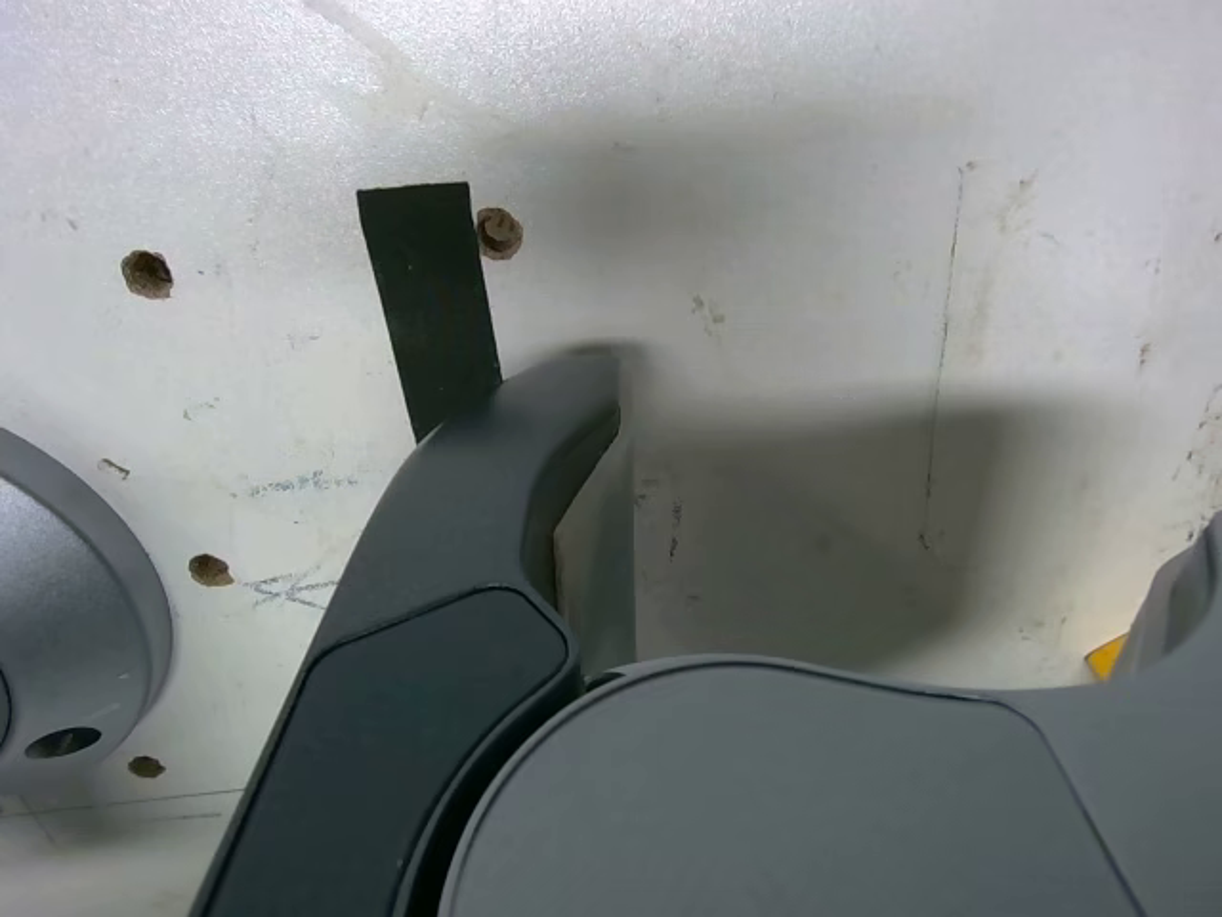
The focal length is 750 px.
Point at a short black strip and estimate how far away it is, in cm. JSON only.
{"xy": [430, 298], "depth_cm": 14.0}
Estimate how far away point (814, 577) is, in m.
0.180
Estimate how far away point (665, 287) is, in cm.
14.4
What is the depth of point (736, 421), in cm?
15.8
